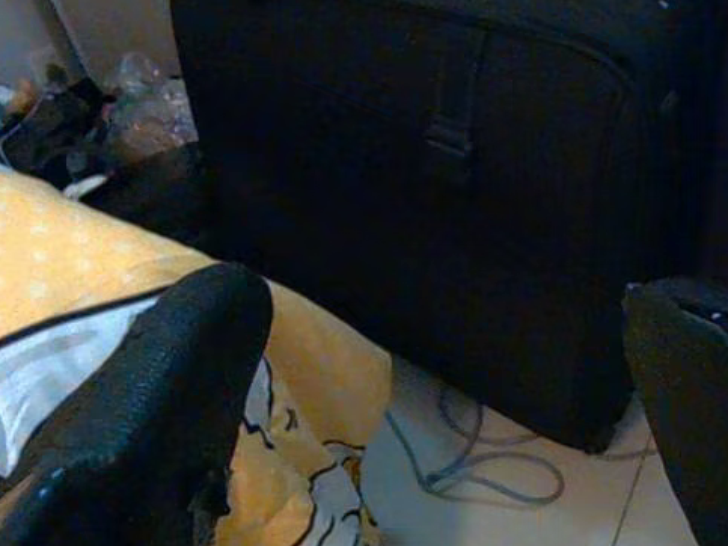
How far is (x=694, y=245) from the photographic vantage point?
0.796m

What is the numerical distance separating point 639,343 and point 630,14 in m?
0.526

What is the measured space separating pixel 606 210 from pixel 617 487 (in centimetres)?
44.7

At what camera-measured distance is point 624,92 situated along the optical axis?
0.495m

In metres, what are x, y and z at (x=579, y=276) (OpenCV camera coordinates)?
(0.226, 0.004, 0.631)

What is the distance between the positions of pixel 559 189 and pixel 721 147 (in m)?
0.264

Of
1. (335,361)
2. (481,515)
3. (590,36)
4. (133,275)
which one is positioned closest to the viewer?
(133,275)

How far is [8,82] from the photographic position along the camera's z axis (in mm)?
1426

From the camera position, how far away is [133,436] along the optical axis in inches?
2.44

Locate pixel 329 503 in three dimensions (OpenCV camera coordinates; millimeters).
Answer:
(-31, 209, 567)

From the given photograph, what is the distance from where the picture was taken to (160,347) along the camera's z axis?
72mm

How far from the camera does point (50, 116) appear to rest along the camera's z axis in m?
1.255

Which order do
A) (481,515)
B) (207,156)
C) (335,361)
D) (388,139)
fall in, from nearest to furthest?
(335,361) → (388,139) → (481,515) → (207,156)

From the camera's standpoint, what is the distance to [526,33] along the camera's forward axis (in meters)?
0.520

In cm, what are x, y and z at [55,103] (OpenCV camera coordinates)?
(-63.5, -35.0, 128.2)

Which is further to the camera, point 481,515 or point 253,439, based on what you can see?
point 481,515

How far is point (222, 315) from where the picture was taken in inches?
3.37

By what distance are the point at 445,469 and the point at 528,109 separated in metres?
0.546

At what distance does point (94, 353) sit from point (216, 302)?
335 millimetres

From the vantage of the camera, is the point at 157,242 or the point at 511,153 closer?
the point at 157,242

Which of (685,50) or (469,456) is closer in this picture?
(685,50)

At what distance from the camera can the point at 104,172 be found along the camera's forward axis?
1.133m

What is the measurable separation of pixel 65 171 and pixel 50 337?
35.01 inches
